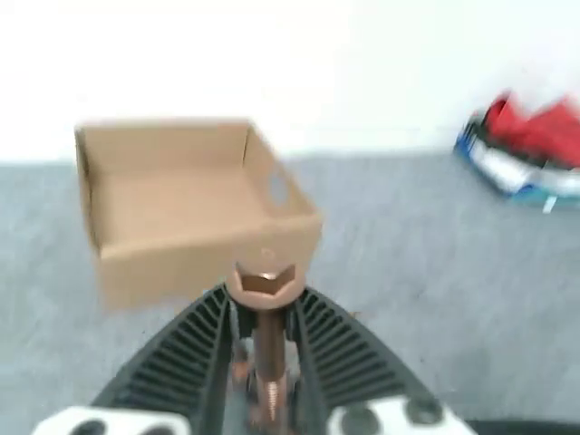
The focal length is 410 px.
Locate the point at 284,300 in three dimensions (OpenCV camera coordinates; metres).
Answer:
(-0.001, 0.022, 0.111)

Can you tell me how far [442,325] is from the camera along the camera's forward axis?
1.314 feet

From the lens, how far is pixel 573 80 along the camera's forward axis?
2.302 feet

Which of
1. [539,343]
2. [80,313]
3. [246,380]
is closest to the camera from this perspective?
[246,380]

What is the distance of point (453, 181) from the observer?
633mm

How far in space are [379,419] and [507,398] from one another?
0.350 meters

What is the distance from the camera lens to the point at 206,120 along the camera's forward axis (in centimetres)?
47.6

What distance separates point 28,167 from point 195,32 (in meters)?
0.234

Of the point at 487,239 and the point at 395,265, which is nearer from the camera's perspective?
the point at 395,265

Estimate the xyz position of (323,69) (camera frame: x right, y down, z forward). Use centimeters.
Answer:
(4.6, -19.2, 53.0)

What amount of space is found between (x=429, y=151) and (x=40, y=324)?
1.974 ft

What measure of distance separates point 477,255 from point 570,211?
0.847 feet

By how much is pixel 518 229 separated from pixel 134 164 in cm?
50.6

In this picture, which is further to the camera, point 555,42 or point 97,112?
point 555,42

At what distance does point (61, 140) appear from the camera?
470mm

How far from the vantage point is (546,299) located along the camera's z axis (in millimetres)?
466

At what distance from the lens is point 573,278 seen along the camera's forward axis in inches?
19.94

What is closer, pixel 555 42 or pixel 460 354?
pixel 460 354

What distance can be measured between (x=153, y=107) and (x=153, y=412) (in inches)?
18.20

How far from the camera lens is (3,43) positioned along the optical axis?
39.2 centimetres

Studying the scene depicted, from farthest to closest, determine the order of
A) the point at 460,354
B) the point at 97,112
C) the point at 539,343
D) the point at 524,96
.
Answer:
the point at 524,96
the point at 97,112
the point at 539,343
the point at 460,354

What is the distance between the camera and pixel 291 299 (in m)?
0.111

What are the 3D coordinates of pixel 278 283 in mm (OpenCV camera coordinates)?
(-3, 18, 111)
